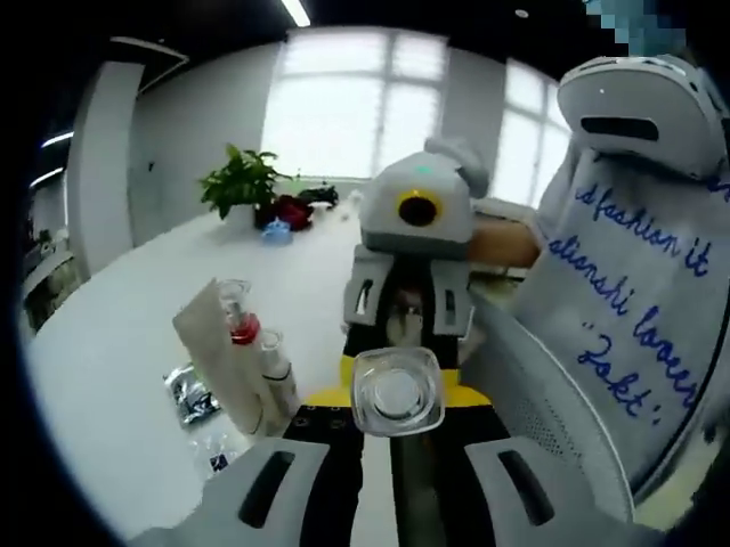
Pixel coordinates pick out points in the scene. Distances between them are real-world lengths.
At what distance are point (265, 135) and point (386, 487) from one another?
100.37 inches

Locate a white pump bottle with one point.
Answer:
[396,390]

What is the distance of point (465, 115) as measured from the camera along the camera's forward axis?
72.21 inches

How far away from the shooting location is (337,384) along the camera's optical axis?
30.5 cm

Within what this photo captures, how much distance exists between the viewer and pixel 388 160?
6.774 feet

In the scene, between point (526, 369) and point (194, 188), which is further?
point (194, 188)

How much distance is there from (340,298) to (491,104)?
245.6cm

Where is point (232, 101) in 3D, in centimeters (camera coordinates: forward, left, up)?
(150.8, 156.3, 178.5)

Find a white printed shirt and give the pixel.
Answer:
(639,285)

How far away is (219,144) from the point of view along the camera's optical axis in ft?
5.482

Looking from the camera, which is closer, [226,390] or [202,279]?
[226,390]

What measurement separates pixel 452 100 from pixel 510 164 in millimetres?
871

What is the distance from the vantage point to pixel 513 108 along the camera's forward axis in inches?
69.64

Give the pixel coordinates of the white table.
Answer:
(148, 331)

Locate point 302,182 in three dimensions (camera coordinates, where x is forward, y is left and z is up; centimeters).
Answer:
(148.1, 58.9, 67.2)

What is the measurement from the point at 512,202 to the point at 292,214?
2.230 metres

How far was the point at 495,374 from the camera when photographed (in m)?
0.217

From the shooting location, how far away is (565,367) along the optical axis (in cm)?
15.6

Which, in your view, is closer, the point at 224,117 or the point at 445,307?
the point at 445,307

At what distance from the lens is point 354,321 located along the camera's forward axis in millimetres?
150
